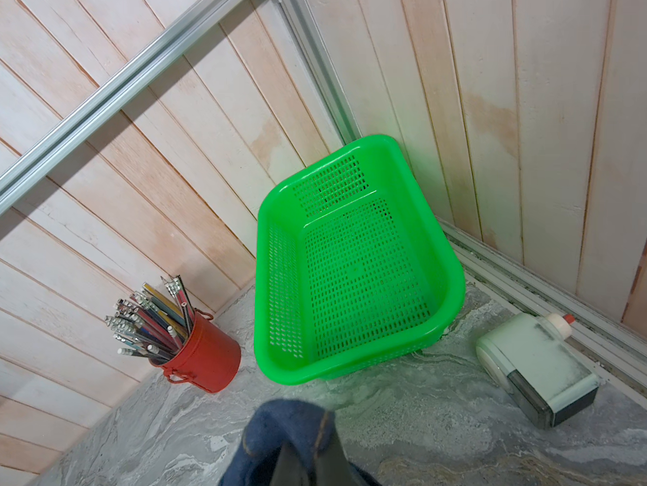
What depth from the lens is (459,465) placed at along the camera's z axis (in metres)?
0.332

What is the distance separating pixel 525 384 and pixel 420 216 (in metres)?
0.205

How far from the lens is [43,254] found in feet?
1.626

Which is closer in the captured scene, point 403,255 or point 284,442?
point 284,442

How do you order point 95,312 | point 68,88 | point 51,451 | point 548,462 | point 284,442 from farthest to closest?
1. point 51,451
2. point 95,312
3. point 68,88
4. point 548,462
5. point 284,442

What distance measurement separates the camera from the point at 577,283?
0.407m

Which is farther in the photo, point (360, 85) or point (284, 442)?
point (360, 85)

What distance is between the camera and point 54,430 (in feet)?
2.017

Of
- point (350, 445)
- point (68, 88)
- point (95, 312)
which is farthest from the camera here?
point (95, 312)

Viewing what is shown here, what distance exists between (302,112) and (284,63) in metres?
0.080

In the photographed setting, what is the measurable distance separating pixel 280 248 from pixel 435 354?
0.302 meters

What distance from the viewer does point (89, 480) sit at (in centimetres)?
55.2

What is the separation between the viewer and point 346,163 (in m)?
0.602

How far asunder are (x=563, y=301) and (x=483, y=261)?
110mm

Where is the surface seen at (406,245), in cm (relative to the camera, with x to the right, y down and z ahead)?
(12.9, 0.5, 52.4)

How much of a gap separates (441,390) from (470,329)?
0.080 m

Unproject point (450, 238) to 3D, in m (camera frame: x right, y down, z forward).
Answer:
(0.206, -0.006, 0.546)

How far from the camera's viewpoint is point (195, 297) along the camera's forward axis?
64.4 centimetres

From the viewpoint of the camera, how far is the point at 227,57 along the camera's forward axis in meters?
0.506

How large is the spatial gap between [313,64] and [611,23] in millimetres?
388

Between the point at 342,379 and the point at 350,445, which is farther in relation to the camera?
the point at 342,379

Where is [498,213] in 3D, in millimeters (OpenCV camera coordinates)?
(233, -36, 449)

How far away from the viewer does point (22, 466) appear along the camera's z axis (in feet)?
2.011
